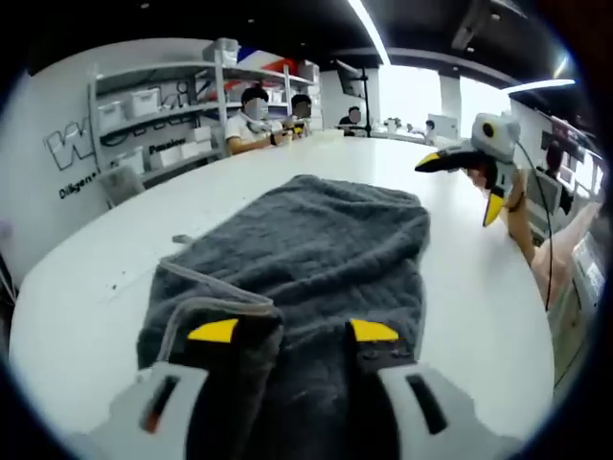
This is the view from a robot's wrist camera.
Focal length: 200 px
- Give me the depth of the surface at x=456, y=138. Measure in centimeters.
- It's about 339.8 centimeters away.
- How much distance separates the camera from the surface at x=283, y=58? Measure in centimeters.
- Depth: 350.1 centimeters.
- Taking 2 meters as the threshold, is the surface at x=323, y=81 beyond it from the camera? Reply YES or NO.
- YES
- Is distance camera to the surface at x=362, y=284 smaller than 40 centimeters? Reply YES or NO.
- YES
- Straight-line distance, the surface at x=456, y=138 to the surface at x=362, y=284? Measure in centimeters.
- ~539.3 centimeters
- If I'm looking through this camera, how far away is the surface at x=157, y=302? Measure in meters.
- 0.168 meters, roughly.
